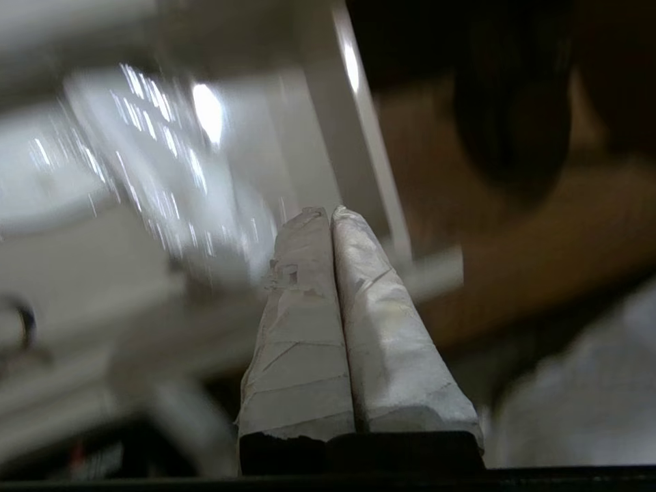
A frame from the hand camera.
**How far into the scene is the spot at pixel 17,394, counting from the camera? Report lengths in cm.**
Somewhere near 49.0 cm.

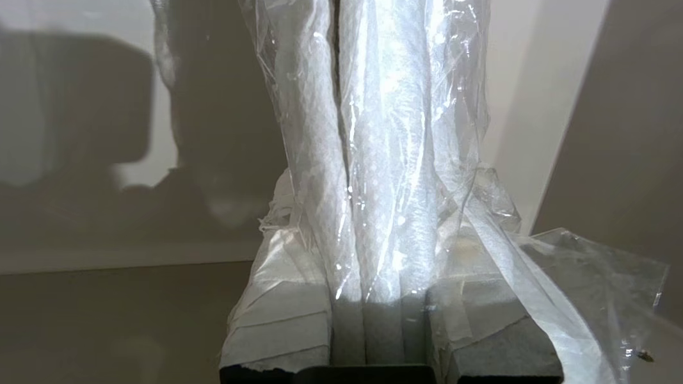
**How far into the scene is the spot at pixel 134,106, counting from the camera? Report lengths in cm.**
Somewhere near 49.3 cm.

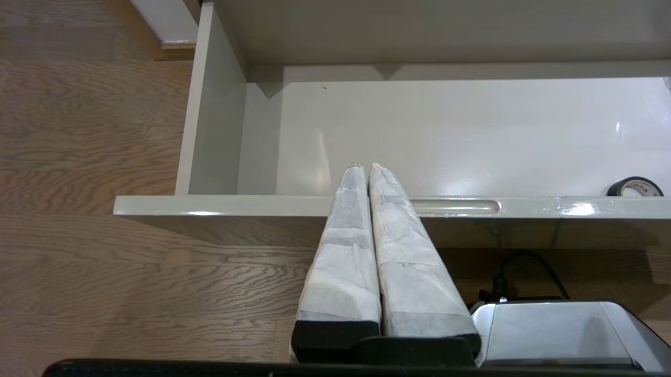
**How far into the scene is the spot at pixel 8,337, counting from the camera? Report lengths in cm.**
Somewhere near 89.2 cm.

